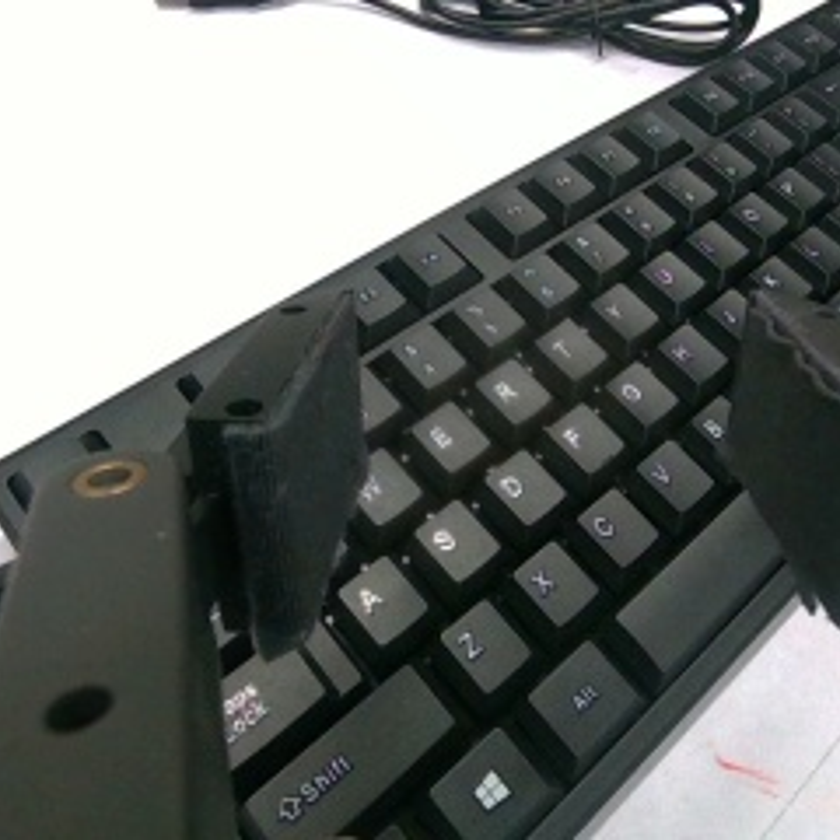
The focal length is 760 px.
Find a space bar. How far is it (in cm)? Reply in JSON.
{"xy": [712, 579], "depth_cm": 15.8}
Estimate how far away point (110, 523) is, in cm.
7.0
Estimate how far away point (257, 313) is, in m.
0.198
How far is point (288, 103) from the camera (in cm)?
24.3
